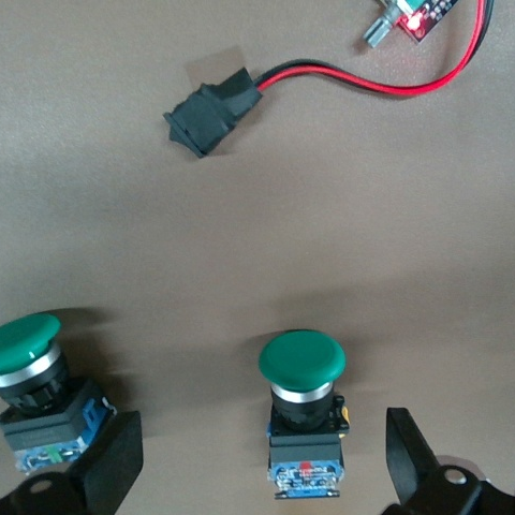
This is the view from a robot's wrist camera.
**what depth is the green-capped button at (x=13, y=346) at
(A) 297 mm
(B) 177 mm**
B

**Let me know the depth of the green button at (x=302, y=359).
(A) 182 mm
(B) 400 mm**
A

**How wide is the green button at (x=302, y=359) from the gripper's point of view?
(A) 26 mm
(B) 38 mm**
B

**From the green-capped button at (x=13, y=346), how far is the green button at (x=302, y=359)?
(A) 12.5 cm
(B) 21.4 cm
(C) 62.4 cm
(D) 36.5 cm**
A

